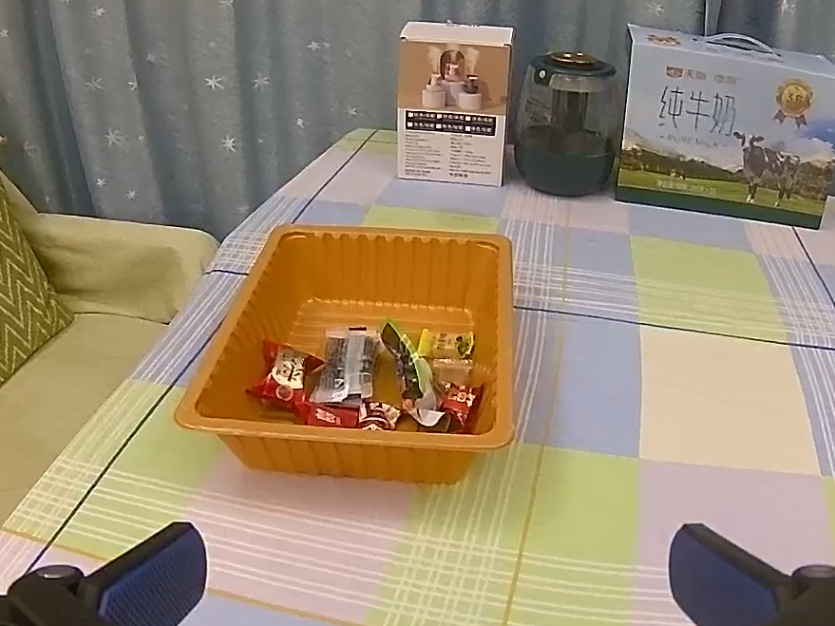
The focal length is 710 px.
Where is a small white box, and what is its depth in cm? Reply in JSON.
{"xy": [454, 70], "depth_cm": 77.8}
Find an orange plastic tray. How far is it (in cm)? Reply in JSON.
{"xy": [312, 280], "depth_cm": 63.6}
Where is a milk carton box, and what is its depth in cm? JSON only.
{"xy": [733, 126], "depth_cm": 74.7}
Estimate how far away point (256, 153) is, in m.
1.153
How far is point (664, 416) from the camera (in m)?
0.527
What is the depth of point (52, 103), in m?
1.184
